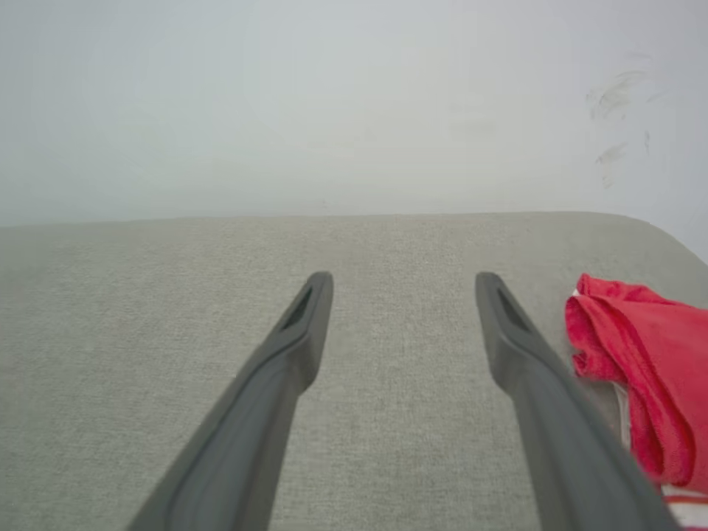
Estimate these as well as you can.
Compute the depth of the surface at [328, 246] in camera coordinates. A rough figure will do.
About 39 cm
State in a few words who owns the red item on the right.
Can't tell from the photo
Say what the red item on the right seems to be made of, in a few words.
Soft fabric
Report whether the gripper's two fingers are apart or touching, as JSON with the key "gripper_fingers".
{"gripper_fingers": "apart"}
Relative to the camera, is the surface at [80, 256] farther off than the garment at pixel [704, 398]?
Yes
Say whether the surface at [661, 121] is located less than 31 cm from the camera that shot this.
No
